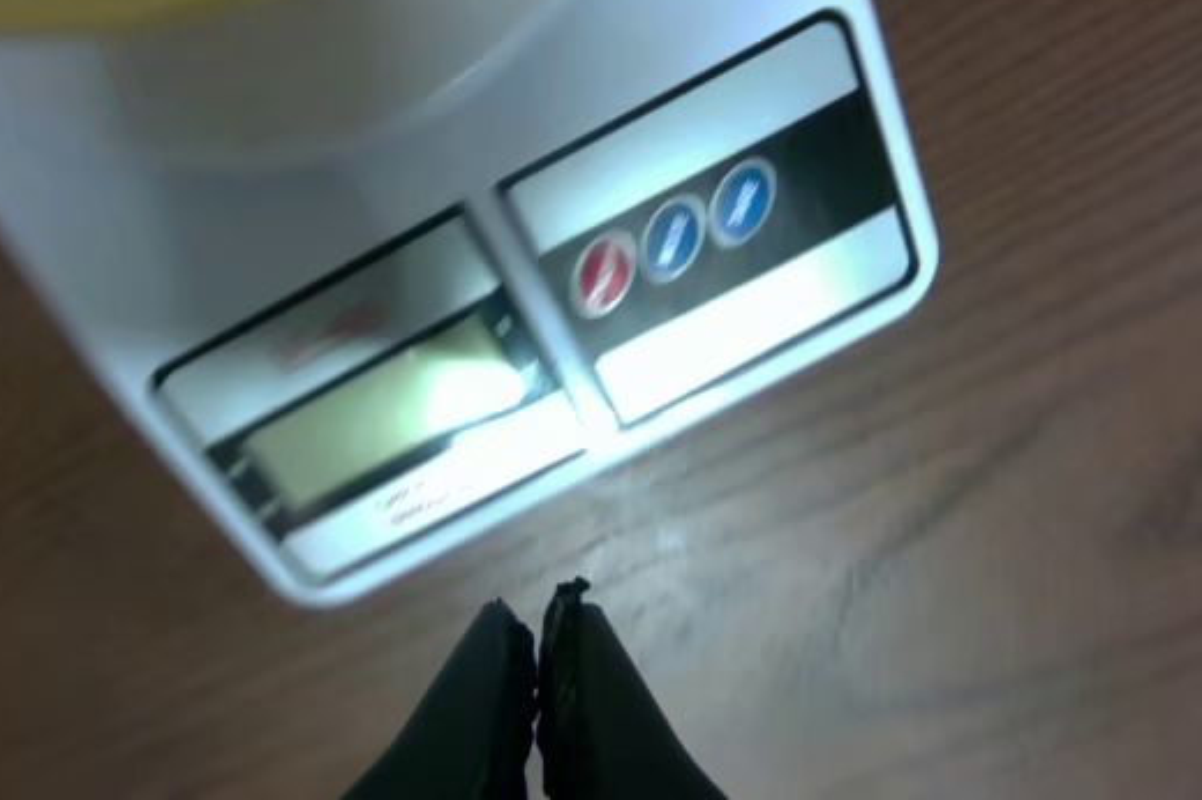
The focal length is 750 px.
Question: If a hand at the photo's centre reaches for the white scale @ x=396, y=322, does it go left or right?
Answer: Left

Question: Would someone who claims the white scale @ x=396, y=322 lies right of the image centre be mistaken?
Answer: Yes

